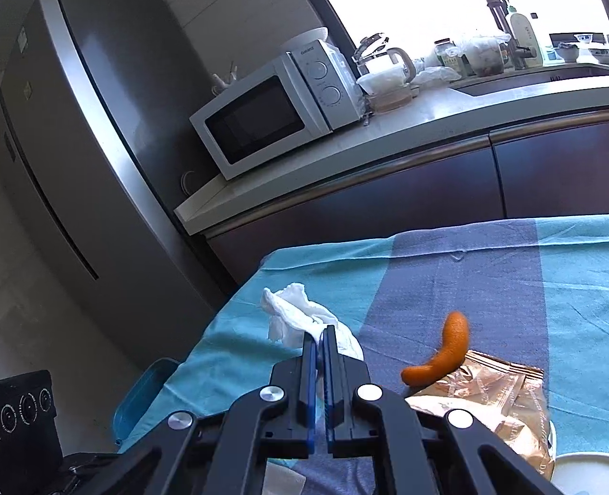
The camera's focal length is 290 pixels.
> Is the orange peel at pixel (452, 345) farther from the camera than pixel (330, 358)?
Yep
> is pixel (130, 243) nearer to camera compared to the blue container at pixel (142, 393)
Nope
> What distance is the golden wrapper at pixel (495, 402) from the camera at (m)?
0.120 m
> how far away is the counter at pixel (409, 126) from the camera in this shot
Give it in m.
0.472 m
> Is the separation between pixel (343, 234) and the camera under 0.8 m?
Yep
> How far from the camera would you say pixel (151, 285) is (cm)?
79.8 cm
